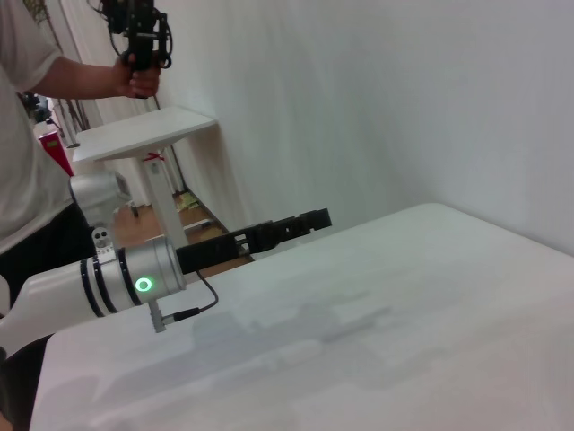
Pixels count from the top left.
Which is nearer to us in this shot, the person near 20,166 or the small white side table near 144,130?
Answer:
The person
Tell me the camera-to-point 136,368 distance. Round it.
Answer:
59 centimetres
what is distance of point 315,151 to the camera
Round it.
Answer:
121 centimetres
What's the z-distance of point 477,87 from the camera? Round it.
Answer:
68 centimetres
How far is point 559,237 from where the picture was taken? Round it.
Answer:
64 centimetres
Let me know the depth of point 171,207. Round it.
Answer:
207 centimetres
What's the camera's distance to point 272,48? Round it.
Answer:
125 centimetres
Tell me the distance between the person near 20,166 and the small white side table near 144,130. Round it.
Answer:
119 centimetres
